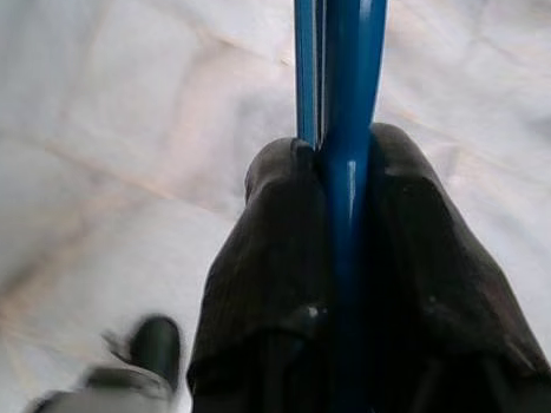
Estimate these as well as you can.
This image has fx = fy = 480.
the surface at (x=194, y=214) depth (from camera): 26in
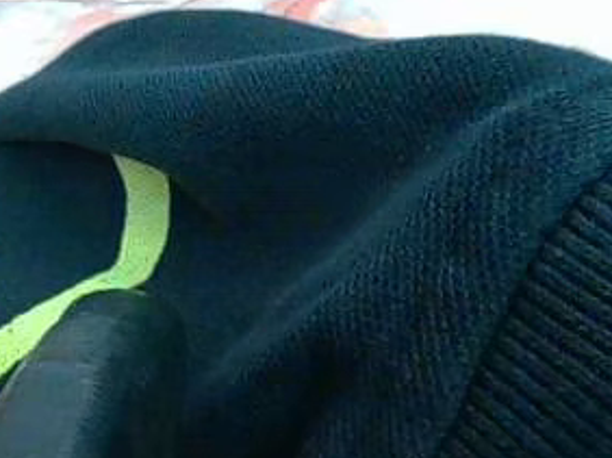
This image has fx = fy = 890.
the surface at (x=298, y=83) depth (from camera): 4in
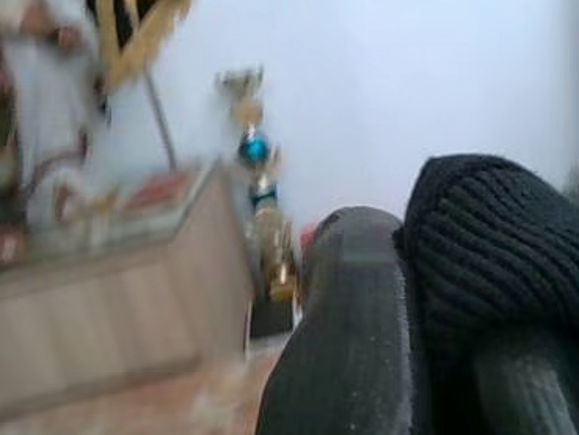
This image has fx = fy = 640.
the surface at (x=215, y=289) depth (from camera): 38in
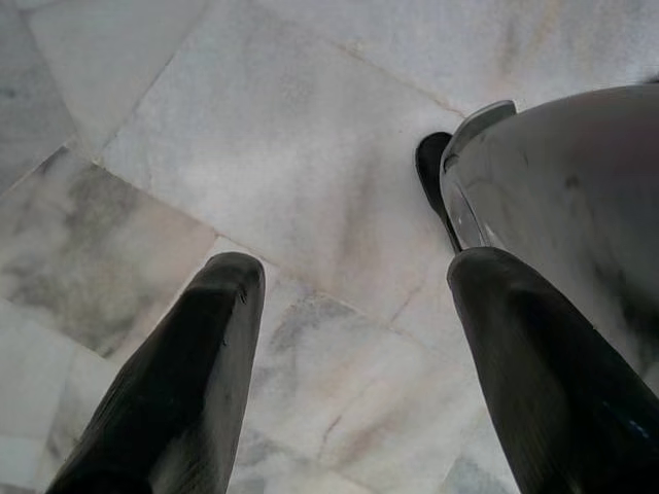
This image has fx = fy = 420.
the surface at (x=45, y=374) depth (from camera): 29in
